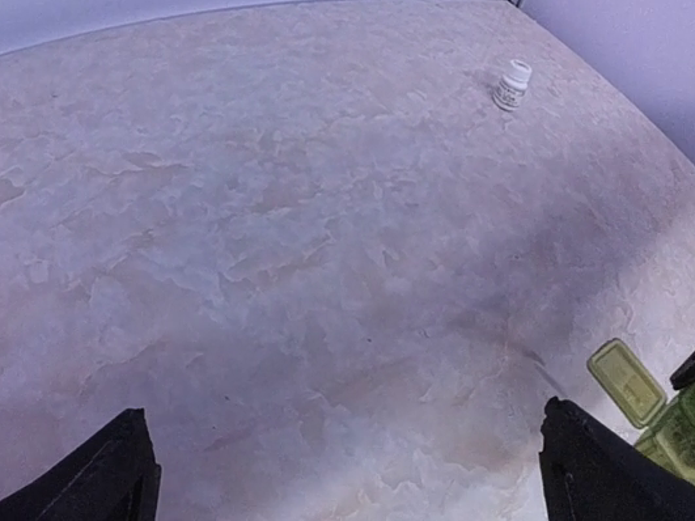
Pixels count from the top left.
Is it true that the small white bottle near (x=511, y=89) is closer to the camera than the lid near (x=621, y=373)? no
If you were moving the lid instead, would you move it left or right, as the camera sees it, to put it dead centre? left
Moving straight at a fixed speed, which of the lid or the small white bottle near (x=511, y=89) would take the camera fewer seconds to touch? the lid
